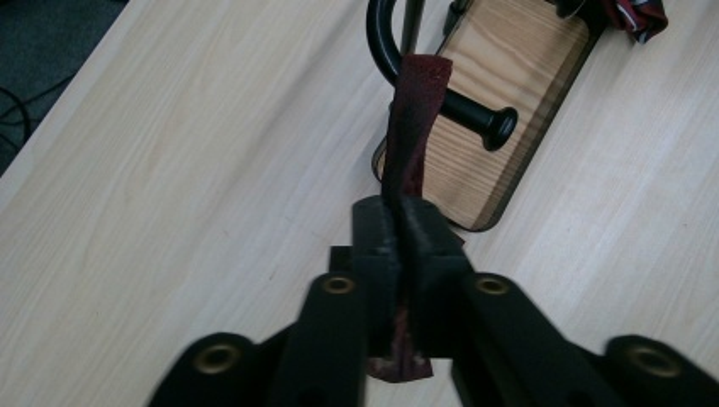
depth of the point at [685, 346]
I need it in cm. 26.0
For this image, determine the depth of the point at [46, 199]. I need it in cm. 31.7
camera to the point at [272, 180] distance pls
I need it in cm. 30.0
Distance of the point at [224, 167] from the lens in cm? 30.5
